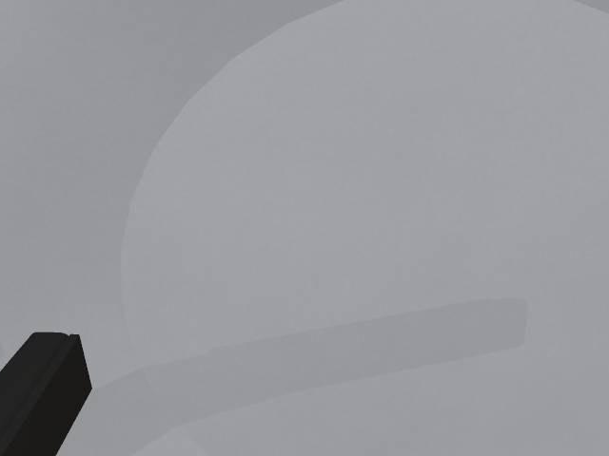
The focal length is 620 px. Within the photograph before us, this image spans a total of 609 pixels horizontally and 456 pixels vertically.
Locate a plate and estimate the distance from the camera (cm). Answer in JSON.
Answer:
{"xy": [344, 221], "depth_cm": 10.3}

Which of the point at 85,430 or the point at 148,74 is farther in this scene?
the point at 85,430

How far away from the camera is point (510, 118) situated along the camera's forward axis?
9.4 centimetres

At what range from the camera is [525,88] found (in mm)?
92

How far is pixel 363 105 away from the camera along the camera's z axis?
0.095 metres

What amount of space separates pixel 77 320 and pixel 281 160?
1.85 inches

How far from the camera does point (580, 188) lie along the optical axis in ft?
0.324

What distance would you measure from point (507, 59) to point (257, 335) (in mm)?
64

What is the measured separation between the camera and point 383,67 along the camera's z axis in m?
0.092

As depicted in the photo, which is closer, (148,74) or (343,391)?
(148,74)

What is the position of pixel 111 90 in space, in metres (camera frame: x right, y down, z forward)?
(-0.028, -0.020, 0.092)

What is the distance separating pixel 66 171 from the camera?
97 millimetres

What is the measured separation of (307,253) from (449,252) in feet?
0.080

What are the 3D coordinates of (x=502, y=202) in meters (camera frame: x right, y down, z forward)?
(0.033, -0.004, 0.101)

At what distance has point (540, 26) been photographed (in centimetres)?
8.8

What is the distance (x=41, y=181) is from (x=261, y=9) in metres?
0.043

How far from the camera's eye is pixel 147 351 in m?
0.117
